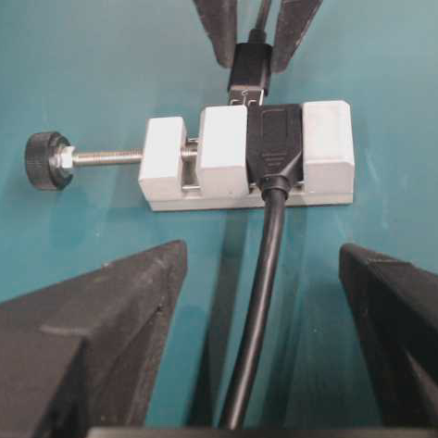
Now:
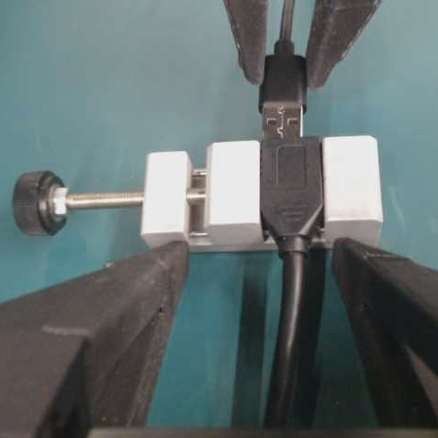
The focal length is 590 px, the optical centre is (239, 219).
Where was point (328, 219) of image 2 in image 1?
[305, 166]
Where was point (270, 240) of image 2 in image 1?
[255, 192]
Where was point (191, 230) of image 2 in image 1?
[184, 183]
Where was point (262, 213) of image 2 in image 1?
[247, 161]
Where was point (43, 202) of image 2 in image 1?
[52, 159]
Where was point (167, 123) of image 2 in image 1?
[164, 98]
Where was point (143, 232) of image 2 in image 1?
[141, 180]
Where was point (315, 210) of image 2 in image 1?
[294, 156]
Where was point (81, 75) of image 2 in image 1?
[87, 57]
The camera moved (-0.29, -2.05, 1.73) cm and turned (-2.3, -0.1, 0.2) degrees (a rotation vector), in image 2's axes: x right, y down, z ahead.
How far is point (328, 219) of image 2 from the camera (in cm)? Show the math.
Same point in image 1: (305, 166)
Lens distortion: small
Without the rotation = (305, 166) rotated by (2.3, 0.1, -0.2) degrees = (306, 142)
Shift in y = 142 − 219 = -77 px
Pixels from centre = 142 − 219 = -77 px
Depth = (focal length × move down − pixels from centre × move ahead) ÷ shift = (590 × (-2.05) − (-77) × 1.73) ÷ (-77) = (-1209.5 − (-133.21)) ÷ (-77) = -1076.29 ÷ (-77) = 14.0 cm
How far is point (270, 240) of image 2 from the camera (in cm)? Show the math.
Same point in image 1: (255, 192)
Lens distortion: small
Without the rotation = (255, 192) rotated by (2.3, 0.1, -0.2) degrees = (256, 168)
Shift in y = 168 − 240 = -72 px
Pixels from centre = 168 − 219 = -51 px
Depth = (focal length × move down − pixels from centre × move ahead) ÷ shift = (590 × (-2.05) − (-51) × 1.73) ÷ (-72) = (-1209.5 − (-88.23)) ÷ (-72) = -1121.27 ÷ (-72) = 15.6 cm
